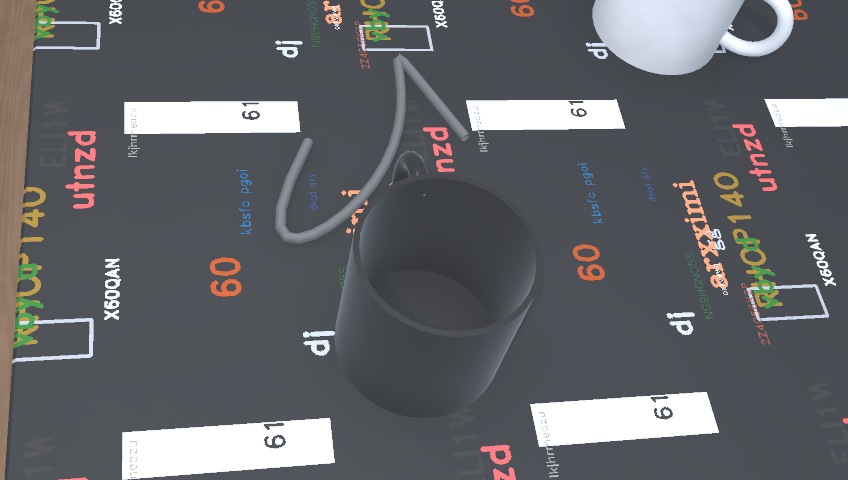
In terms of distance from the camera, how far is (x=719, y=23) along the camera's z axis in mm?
688

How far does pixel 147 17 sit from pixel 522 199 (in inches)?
10.44

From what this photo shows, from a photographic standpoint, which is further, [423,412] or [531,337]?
[531,337]

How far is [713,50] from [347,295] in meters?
0.349

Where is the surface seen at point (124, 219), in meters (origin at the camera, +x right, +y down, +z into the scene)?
(-0.167, -0.011, 0.589)

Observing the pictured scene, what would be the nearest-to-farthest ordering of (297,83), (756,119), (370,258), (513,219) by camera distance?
(513,219), (370,258), (297,83), (756,119)

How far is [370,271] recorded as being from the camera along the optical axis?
577mm

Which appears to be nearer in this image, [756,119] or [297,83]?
[297,83]

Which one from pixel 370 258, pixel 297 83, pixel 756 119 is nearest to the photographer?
pixel 370 258

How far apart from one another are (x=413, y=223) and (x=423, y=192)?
2.8 cm

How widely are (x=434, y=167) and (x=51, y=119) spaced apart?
22.8 cm

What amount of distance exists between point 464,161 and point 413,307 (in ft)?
0.371

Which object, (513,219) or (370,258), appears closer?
(513,219)

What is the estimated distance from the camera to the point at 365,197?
61.7cm

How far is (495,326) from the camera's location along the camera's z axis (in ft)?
1.586

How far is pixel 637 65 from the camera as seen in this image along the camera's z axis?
0.718m

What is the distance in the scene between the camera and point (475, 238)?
0.559 m

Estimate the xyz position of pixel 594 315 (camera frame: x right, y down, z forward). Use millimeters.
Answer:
(98, 43, 605)

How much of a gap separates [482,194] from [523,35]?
22.6 cm

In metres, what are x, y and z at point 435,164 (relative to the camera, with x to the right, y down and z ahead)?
(0.007, -0.046, 0.646)

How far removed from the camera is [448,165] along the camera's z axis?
647mm

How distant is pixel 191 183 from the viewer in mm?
609

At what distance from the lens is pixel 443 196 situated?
0.538 metres
